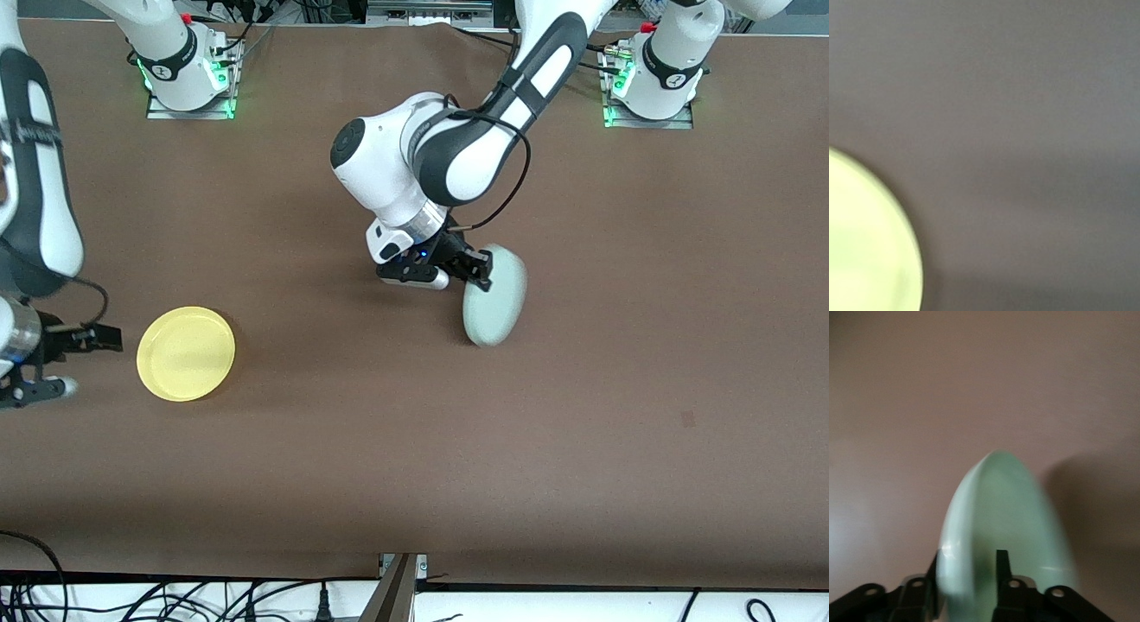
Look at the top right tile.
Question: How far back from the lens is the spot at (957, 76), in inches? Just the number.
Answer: 11.2

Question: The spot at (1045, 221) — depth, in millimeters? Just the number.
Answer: 301

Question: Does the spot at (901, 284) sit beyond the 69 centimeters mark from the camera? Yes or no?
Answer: No

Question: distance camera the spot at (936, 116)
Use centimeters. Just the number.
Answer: 28.5

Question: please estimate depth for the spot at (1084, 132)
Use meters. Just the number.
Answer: 0.295

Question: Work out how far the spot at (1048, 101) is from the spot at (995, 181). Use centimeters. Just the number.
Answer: 5.8

